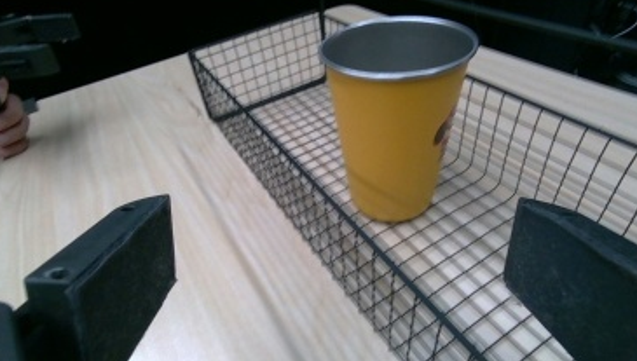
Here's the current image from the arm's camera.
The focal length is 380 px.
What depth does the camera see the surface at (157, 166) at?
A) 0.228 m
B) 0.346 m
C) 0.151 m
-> B
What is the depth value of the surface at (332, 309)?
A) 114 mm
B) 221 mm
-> B
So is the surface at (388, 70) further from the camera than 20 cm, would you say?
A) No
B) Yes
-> B
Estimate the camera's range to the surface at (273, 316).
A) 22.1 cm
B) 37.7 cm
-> A
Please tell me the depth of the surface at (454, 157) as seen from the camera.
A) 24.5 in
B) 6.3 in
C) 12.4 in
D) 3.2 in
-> C
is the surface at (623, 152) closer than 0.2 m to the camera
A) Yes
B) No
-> B
